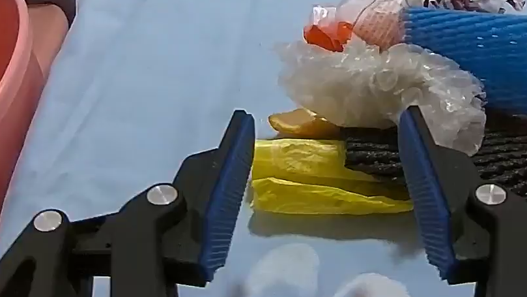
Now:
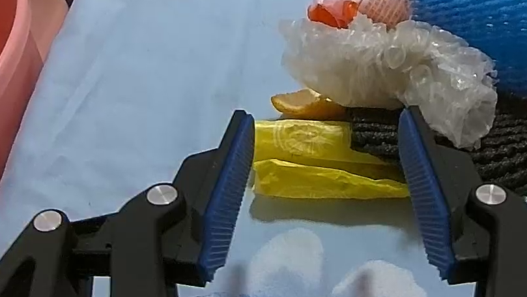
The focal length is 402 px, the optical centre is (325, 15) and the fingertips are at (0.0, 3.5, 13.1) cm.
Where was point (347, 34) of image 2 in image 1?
[341, 58]
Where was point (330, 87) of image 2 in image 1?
[325, 107]
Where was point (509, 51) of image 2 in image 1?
[499, 71]
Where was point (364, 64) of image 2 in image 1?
[357, 86]
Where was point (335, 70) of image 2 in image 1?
[329, 91]
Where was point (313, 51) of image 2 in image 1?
[308, 73]
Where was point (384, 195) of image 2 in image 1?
[378, 211]
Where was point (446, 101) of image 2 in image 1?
[435, 123]
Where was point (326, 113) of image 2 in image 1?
[321, 132]
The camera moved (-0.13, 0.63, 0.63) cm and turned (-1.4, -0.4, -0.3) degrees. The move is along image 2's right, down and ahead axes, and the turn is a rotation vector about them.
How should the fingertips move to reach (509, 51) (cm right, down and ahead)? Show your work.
Same point in image 1: (499, 71)
Lens distortion: too large to triangulate
Depth ≈ 17.8 cm
Right of the camera ≈ 8.8 cm
Down from the camera ≈ 1.7 cm
Offset = (right, down, depth) - fingertips = (8.8, 1.7, 17.8) - (0.0, 3.5, 13.1) = (8.8, -1.8, 4.7) cm
Would closing now pinch that exact spot? no
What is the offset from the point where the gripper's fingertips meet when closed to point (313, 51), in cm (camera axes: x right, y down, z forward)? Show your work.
Same point in image 1: (308, 73)
Lens distortion: small
Corrected for the turn = (308, 73) rotated by (1.4, 0.4, 0.3) degrees = (311, 63)
Shift in y = 63 - 51 = 12 px
Pixels from centre = 63 - 15 = 48 px
Depth = (focal length · move down - pixels from centre · move ahead) / shift = (402 · 0.63 - 48 · 0.63) / 12 = (253.26 - 30.24) / 12 = 223.02 / 12 = 18.6 cm
Right of the camera = (x - centre x) · depth / focal length = (313 - 325) · 18.6 / 402 = -0.6 cm
Down from the camera = (y - centre y) · depth / focal length = (51 - 15) · 18.6 / 402 = 1.7 cm
Offset = (right, down, depth) - fingertips = (-0.6, 1.7, 18.6) - (0.0, 3.5, 13.1) = (-0.6, -1.8, 5.5) cm
Would closing now pinch that exact spot? no
